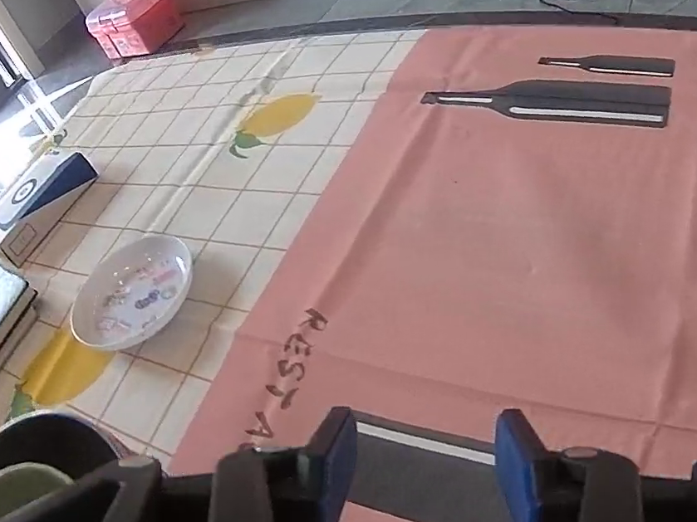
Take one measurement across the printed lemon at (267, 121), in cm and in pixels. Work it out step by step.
Actual size ≈ 7.4 cm
Edge pixels: (232, 144), (313, 94)
Apparent size = √((313 - 232)² + (144 - 94)²) = 95 px
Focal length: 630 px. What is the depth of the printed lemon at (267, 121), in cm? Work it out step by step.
Distance = focal length × actual size / apparent size = 630 × 7.4 / 95 = 49.1 cm
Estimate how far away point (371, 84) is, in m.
0.456
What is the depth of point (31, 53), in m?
1.957
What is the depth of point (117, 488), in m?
0.075
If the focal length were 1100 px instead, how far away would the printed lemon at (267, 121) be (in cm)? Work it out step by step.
Distance = focal length × actual size / apparent size = 1100 × 7.4 / 95 = 85.7 cm
